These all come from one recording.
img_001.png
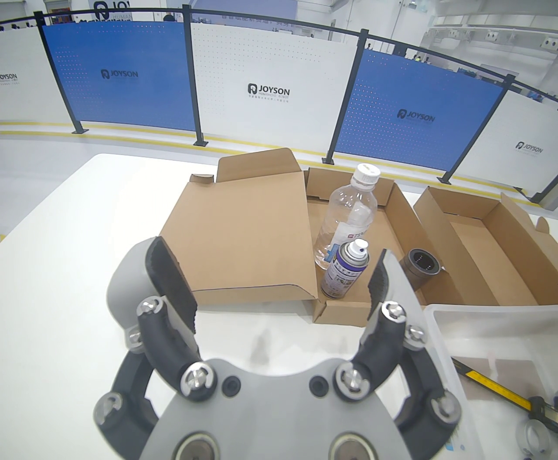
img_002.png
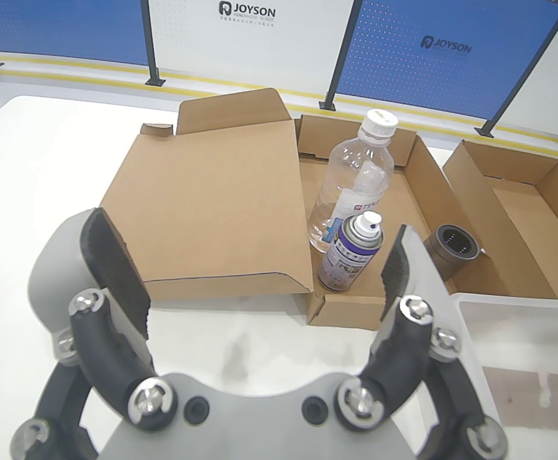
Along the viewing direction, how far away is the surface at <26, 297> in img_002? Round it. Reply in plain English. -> The distance between the lens and the surface at <26, 297> in img_002 is 27cm.
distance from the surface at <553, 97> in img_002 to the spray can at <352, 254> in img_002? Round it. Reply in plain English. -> The estimated distance from the spray can at <352, 254> in img_002 to the surface at <553, 97> in img_002 is 312cm.
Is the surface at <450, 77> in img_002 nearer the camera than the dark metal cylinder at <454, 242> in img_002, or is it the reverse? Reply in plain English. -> Looking at the surface at <450, 77> in img_002 and the dark metal cylinder at <454, 242> in img_002, the camera sits closer to the dark metal cylinder at <454, 242> in img_002.
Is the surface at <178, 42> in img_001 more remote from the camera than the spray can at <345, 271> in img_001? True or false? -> true
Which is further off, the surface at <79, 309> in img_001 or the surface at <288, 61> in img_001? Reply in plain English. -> Of the surface at <79, 309> in img_001 and the surface at <288, 61> in img_001, the camera is farther from the surface at <288, 61> in img_001.
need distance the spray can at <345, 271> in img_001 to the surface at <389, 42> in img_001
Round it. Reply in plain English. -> The real-world distance between the spray can at <345, 271> in img_001 and the surface at <389, 42> in img_001 is approximately 238cm.
